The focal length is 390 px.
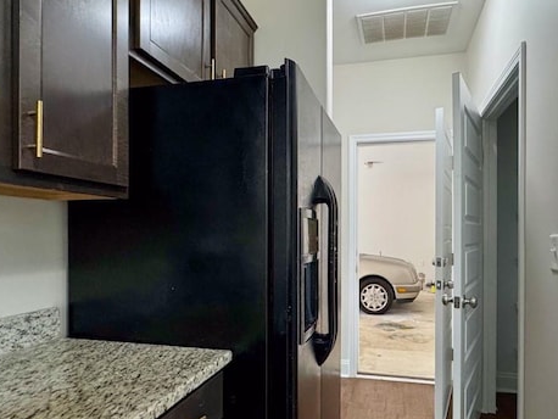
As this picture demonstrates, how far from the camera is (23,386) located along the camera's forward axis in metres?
0.94

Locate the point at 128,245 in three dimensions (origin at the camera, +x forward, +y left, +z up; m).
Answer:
(1.27, 0.47, -0.12)

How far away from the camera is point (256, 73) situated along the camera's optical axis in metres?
1.21

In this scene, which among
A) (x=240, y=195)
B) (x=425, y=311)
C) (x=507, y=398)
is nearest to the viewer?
(x=240, y=195)

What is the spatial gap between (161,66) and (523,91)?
1539mm

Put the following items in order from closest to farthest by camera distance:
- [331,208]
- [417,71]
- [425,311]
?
[331,208] → [417,71] → [425,311]

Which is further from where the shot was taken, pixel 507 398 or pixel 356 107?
pixel 356 107

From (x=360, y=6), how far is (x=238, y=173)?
6.39ft

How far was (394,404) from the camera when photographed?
260cm

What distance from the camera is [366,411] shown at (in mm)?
2527

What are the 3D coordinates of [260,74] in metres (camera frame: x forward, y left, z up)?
(1.19, 0.05, 0.40)

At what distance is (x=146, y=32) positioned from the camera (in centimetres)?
139

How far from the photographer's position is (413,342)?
407 centimetres

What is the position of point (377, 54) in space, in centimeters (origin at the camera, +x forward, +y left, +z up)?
(317, -81, 126)

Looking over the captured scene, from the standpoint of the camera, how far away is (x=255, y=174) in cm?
117

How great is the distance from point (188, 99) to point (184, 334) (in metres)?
0.72

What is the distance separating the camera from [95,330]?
1.31 metres

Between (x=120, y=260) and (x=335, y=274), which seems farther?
(x=335, y=274)

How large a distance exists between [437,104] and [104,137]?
2.76 metres

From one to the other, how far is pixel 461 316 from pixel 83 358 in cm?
155

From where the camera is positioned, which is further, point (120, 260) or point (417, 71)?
point (417, 71)

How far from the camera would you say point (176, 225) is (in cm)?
123

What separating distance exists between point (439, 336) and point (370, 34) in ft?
7.16
